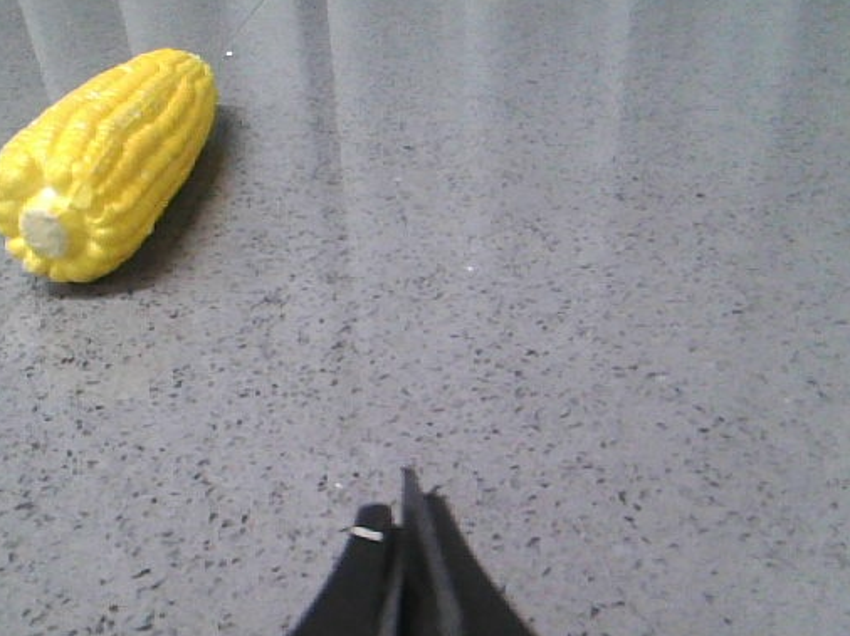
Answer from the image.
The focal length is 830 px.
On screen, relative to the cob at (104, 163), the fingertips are lower.
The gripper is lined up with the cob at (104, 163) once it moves 94 mm left and 31 mm up.
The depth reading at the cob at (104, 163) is 261 mm.
